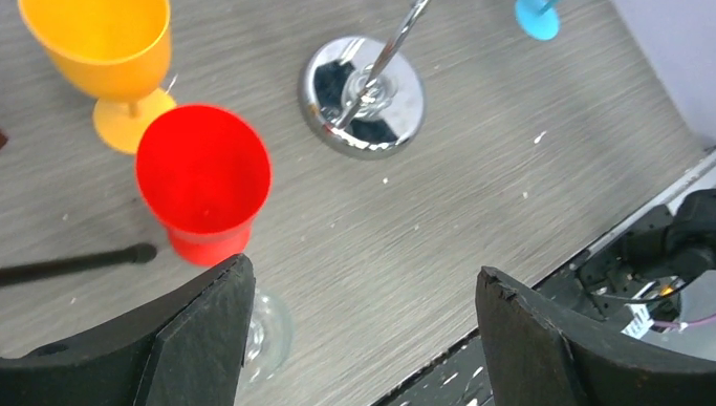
Prompt: The spot at pixel [322, 65] and the spot at pixel [3, 236]: which of them is farther from the lens?
A) the spot at pixel [322, 65]
B) the spot at pixel [3, 236]
Response: A

Prompt: From the camera's point of view, is the spot at pixel [615, 51] or the spot at pixel [287, 227] farther away?
A) the spot at pixel [287, 227]
B) the spot at pixel [615, 51]
Response: B

Prompt: i need the depth for the spot at pixel [67, 128]
A) 872 mm
B) 297 mm
C) 425 mm
D) 609 mm
Response: C

Prompt: i need the depth for the spot at pixel [261, 20]
A) 515 mm
B) 295 mm
Response: A

Prompt: Range to the spot at pixel [425, 338]?
A) 235 mm
B) 471 mm
Response: B

Prompt: Tell me how far it is between the spot at pixel [3, 236] and the spot at pixel [287, 227].
A) 238 mm
B) 135 mm
C) 420 mm
D) 76 mm
Response: A

Prompt: Estimate the distance that separates the spot at pixel [425, 338] and the spot at pixel [615, 51].
A) 545 mm
B) 1780 mm
C) 1199 mm
D) 808 mm
Response: A

